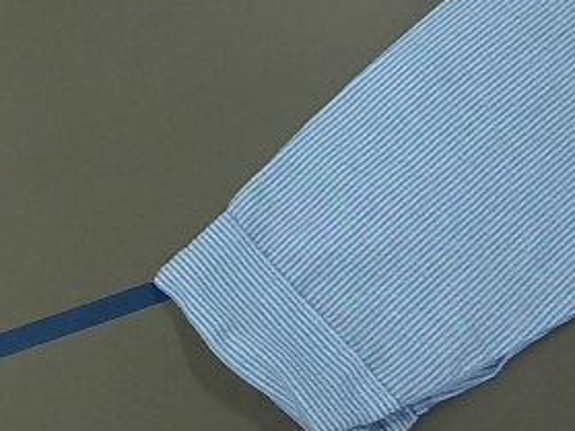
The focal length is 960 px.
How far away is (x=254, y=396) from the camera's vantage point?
41.1cm

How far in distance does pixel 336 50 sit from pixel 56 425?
20.6 centimetres

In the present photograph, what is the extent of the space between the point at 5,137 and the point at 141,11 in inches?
3.38

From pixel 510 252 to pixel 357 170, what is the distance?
73mm

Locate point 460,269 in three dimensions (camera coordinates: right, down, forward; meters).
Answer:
(0.073, 0.022, 0.427)

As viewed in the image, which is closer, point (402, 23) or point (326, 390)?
point (326, 390)

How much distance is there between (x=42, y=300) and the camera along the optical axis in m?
0.409

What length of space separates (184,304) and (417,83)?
0.144 m

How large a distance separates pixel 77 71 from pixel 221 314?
0.128 meters

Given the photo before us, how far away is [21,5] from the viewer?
1.416 ft

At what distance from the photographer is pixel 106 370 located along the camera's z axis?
40.7 cm

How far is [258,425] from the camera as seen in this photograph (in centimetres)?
40.9

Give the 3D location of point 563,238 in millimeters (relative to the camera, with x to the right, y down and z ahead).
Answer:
(118, 9, 435)

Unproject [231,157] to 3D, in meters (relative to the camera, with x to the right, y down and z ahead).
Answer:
(-0.025, -0.026, 0.428)

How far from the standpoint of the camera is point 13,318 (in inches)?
16.00

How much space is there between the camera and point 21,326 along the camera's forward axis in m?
0.406

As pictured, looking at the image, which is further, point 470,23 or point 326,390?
point 470,23

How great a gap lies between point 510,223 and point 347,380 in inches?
3.88

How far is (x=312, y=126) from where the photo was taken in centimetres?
43.4

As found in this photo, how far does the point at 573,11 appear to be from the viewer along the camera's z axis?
0.455m
